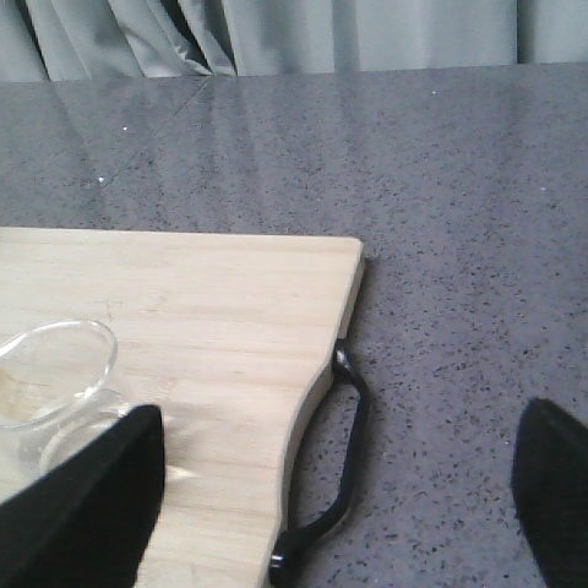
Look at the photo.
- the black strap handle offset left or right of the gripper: 0.7 in to the left
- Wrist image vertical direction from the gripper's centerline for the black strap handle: Down
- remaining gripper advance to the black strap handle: 2.5 in
